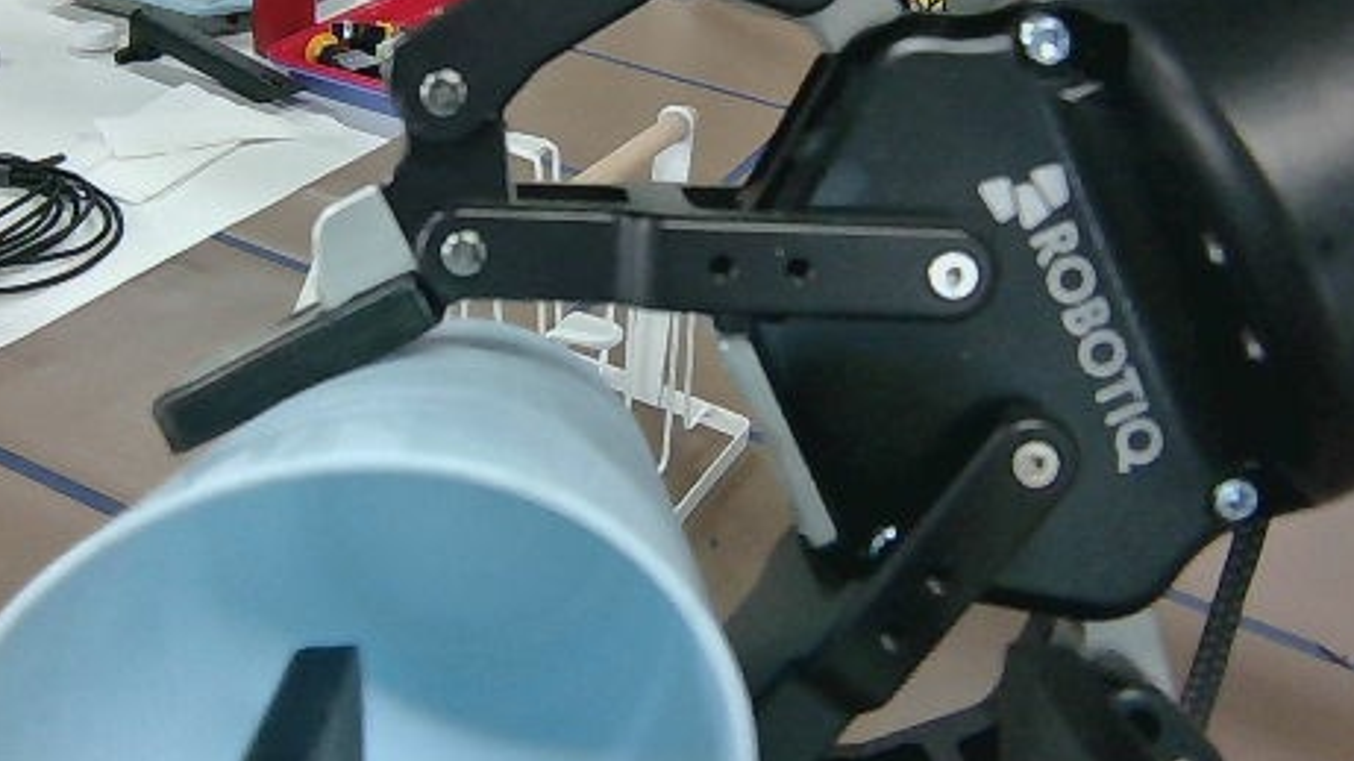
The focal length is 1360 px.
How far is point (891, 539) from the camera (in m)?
0.170
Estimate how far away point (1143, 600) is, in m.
0.172
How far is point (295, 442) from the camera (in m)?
0.136
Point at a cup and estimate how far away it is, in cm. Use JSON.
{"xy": [453, 512], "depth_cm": 19.5}
